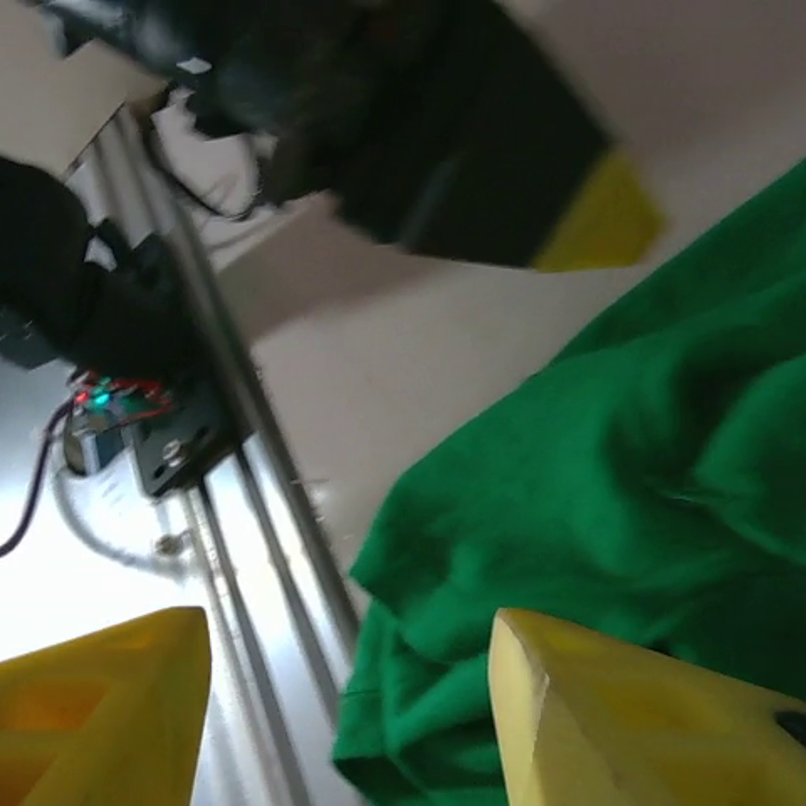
Horizontally, the rail @ (247, 487) is offset from the gripper to the left.
The camera is separated from the rail @ (247, 487) by 13.4 inches.
